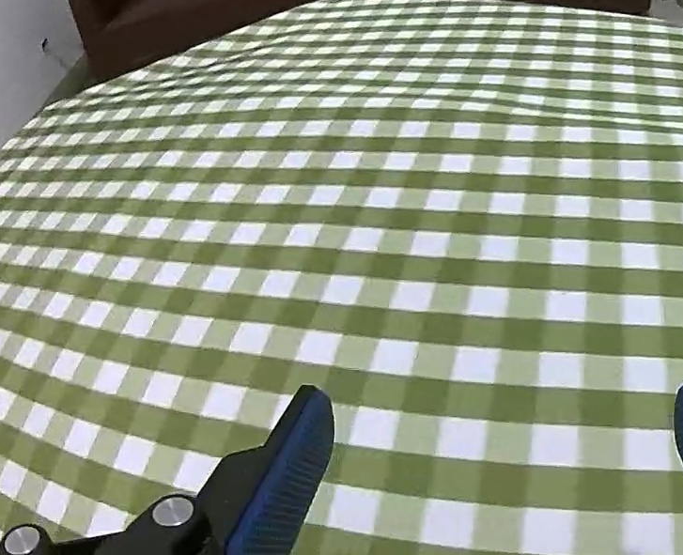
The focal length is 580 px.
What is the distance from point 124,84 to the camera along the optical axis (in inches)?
18.19

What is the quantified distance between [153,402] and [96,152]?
223 millimetres

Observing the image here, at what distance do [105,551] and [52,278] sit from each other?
0.235 m

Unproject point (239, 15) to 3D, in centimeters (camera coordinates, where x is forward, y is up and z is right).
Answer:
(150.7, 72.0, -32.6)

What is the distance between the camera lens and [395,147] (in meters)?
0.293

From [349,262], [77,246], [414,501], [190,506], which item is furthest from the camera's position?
[77,246]

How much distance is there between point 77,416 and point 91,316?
0.054 metres

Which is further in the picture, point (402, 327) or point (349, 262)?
point (349, 262)

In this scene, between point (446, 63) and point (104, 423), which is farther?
point (446, 63)

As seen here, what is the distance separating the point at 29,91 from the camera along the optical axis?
1793 mm

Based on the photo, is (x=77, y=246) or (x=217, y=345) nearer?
(x=217, y=345)

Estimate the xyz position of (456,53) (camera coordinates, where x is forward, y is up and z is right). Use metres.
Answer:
(0.401, 0.167, 0.079)

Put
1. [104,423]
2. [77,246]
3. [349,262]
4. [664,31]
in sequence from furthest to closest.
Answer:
[664,31] → [77,246] → [349,262] → [104,423]

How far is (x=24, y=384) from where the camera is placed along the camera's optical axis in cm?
23.4

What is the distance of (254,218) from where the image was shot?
0.902 ft

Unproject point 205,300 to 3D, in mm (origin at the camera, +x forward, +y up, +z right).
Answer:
(244, -10, -59)

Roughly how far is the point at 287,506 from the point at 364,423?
0.310ft

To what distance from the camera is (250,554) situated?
3.08 inches

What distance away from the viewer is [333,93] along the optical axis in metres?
0.357

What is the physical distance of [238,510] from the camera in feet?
0.276

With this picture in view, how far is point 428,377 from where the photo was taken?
0.193 meters

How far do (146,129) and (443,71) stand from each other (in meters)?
0.209

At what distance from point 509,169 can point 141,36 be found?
1563 millimetres
